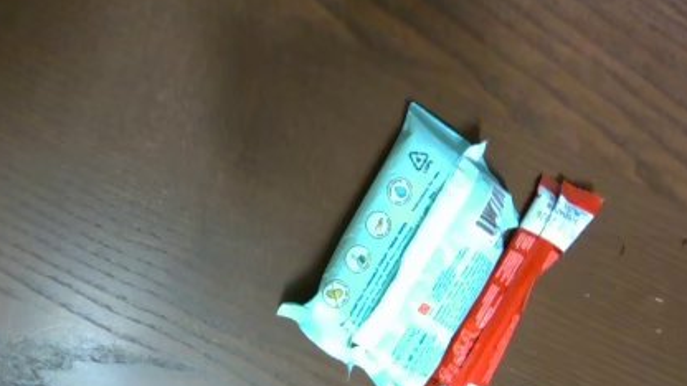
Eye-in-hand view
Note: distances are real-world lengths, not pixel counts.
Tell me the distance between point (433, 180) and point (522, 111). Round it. 7 cm
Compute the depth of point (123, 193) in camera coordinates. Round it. 25 cm
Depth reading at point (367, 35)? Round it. 27 cm
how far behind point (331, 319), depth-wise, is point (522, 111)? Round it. 5 cm
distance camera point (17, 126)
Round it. 23 cm
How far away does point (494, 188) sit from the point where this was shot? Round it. 27 cm
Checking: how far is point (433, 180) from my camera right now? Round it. 26 cm
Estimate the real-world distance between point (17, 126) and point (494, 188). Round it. 23 cm
